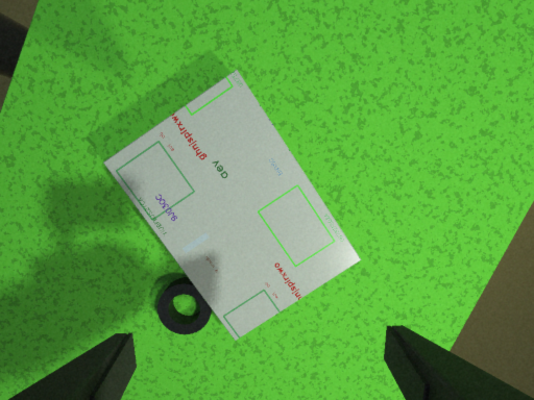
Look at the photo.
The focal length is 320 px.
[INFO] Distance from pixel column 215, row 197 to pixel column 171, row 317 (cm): 13.9 centimetres
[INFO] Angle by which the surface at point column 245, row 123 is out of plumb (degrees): 90 degrees
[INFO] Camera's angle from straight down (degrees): 8 degrees
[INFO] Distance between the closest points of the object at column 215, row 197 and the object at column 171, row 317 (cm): 0.8 centimetres
